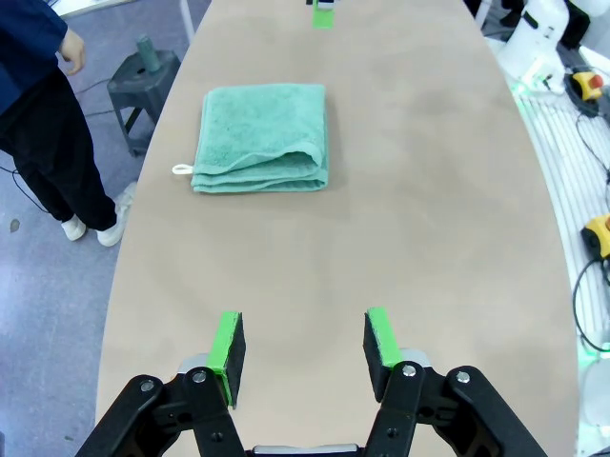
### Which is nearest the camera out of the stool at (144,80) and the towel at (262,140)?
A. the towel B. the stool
A

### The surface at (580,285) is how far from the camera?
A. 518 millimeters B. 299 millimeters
A

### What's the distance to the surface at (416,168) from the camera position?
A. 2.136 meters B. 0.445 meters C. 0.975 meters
B

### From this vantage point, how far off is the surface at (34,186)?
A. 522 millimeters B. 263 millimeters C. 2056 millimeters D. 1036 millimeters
D

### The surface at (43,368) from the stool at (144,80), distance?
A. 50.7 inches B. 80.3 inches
A

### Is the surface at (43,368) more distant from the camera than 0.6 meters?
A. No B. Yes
B

